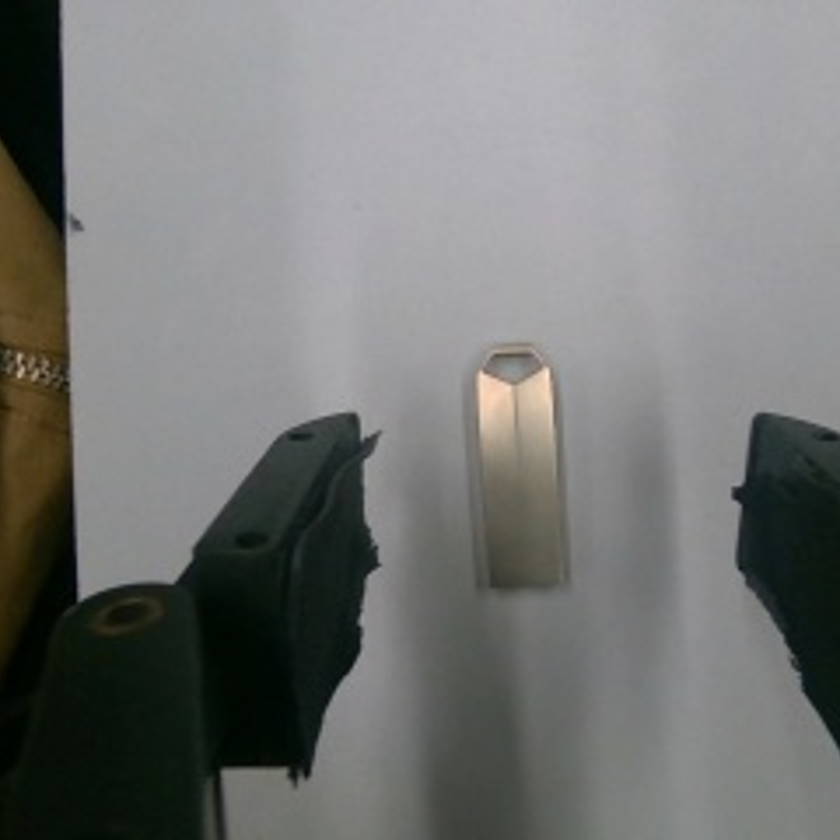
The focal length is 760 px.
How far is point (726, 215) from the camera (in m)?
0.125
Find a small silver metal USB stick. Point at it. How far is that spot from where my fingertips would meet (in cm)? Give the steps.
Where the fingertips would meet: at (548, 464), depth: about 11.2 cm
Small silver metal USB stick: at (523, 467), depth: about 12.2 cm
Ahead = object depth - fingertip depth = 12.2 - 11.2 = 1.0 cm
Right of the fingertips: about -0.3 cm
Down from the fingertips: about 0.1 cm
Distance = sqrt(ahead^2 + right^2 + down^2) = sqrt(1.0^2 + (-0.3)^2 + 0.1^2) = 1.0 cm
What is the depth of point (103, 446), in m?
0.126
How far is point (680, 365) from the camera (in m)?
0.125
